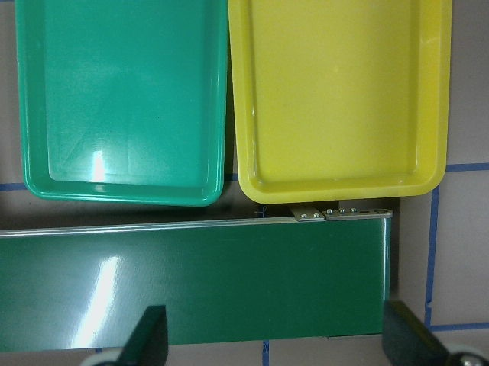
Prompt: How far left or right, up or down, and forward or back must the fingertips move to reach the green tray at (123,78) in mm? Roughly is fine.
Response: left: 169 millimeters, up: 158 millimeters, forward: 310 millimeters

